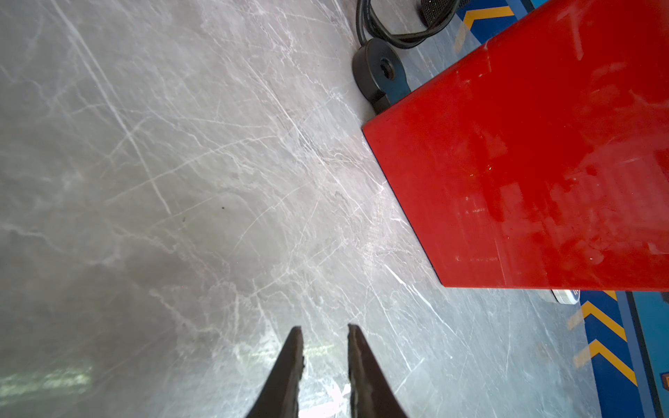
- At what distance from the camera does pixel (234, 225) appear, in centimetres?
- 14.1 centimetres.
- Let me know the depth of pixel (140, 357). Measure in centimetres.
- 10.8 centimetres.
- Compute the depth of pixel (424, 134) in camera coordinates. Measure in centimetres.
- 18.8 centimetres.
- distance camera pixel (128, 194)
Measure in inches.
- 4.5 inches.
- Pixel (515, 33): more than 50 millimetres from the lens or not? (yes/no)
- Yes.
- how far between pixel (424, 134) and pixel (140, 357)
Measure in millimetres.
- 218 millimetres.
